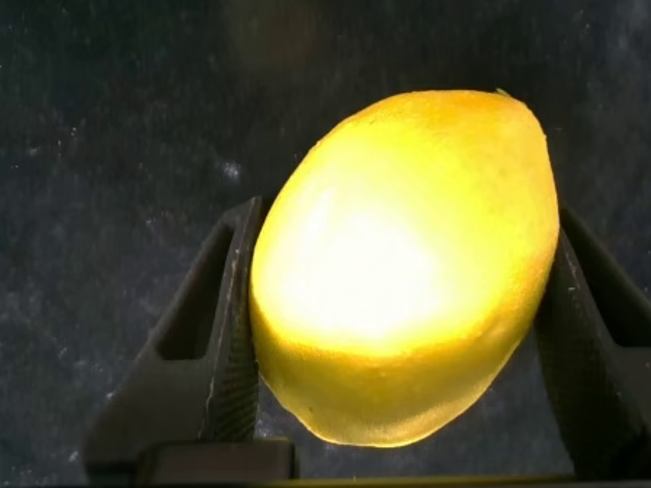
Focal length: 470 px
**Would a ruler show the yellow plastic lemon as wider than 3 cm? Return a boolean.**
true

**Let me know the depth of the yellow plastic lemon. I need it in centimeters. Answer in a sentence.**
It's about 8.3 cm away.

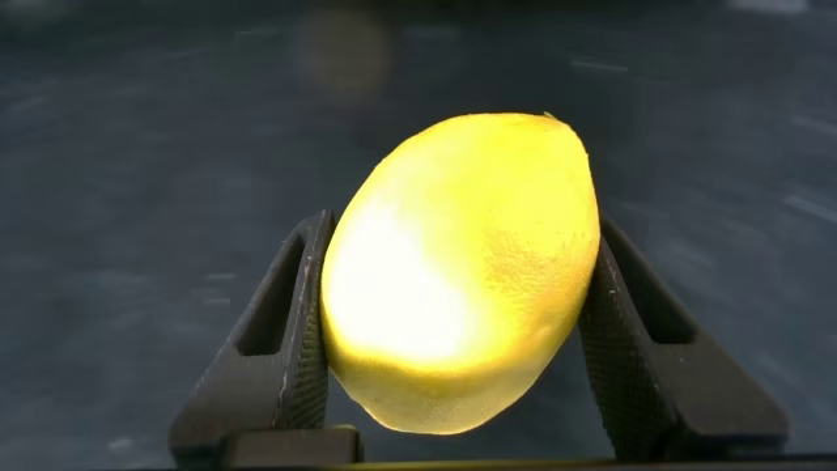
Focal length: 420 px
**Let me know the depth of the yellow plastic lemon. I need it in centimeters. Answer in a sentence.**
It's about 8.1 cm away.

